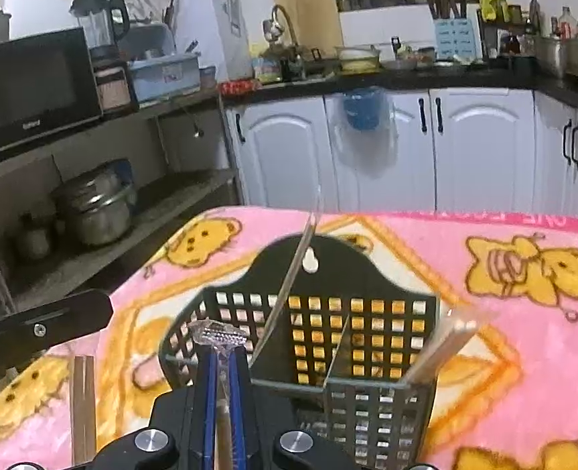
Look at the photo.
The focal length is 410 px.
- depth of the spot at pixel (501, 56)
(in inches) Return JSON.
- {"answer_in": 60.4}
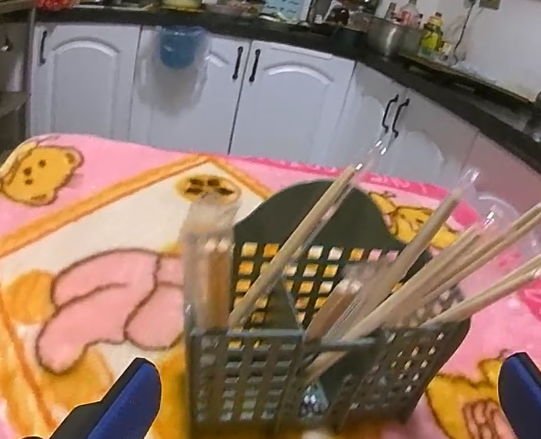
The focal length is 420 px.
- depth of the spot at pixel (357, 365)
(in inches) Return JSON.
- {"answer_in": 9.7}
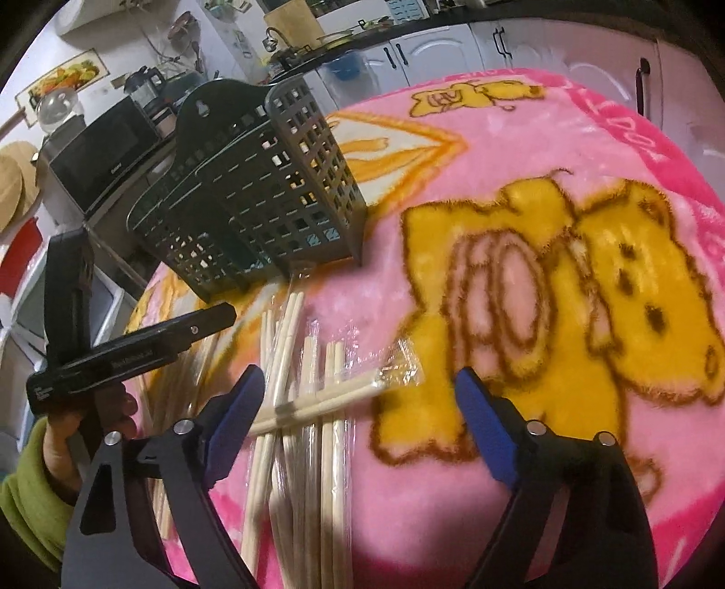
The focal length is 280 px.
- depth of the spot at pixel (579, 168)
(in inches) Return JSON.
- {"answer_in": 5.7}
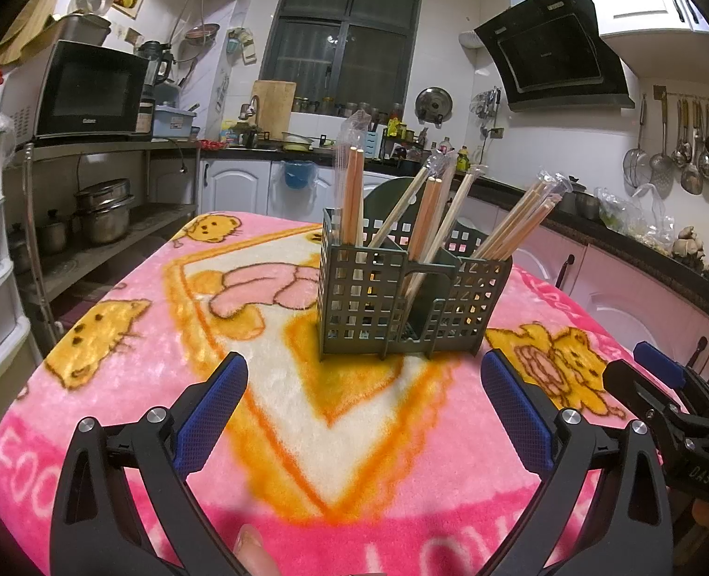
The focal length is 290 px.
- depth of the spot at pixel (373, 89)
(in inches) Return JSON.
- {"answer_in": 72.1}
